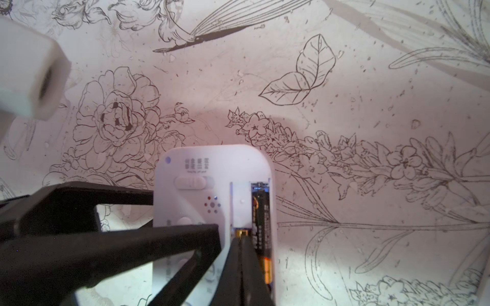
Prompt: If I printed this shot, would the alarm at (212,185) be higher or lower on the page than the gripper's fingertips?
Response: higher

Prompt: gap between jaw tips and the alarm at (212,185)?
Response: 3.6 centimetres

